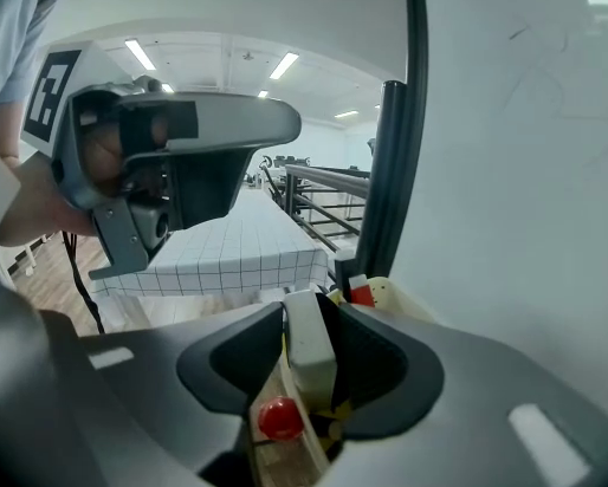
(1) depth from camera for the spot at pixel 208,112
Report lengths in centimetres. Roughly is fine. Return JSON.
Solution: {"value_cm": 7}
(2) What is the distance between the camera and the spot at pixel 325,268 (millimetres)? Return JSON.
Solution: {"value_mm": 766}
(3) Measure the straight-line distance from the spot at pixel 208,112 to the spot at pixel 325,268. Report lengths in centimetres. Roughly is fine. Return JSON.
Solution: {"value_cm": 73}
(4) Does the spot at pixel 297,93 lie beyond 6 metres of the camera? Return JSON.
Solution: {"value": false}
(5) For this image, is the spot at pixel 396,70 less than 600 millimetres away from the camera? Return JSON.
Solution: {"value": false}
